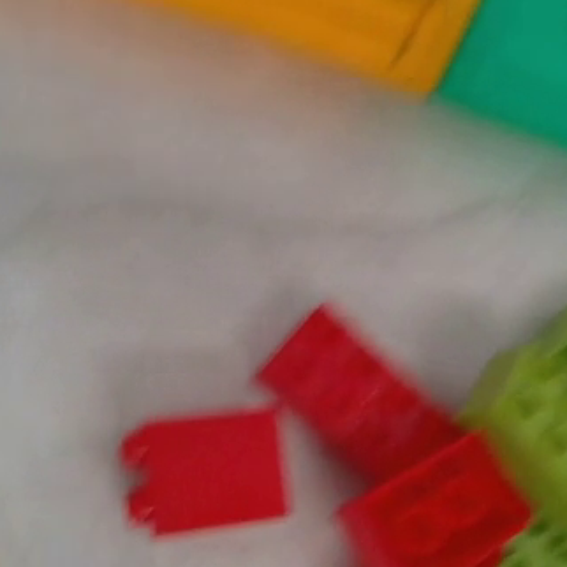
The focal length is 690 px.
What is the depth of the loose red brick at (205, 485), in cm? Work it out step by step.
Physical size ~ 3.1 cm
Opposite edges: (197, 417), (210, 527)
Size in the image = sqrt((210 - 197)**2 + (527 - 417)**2) = 111 px
Distance from the camera = focal length * physical size / size in the image = 690 * 3.1 / 111 = 19.3 cm
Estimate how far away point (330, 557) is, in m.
0.23
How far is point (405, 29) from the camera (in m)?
0.23
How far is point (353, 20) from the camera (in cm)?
22.9
